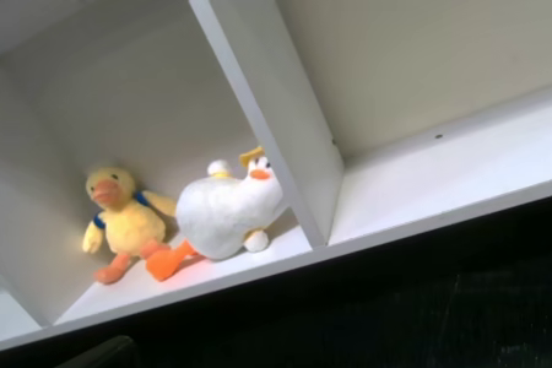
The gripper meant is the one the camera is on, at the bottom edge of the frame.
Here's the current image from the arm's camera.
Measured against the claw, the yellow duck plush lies left.
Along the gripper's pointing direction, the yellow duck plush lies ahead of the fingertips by 32.2 centimeters.
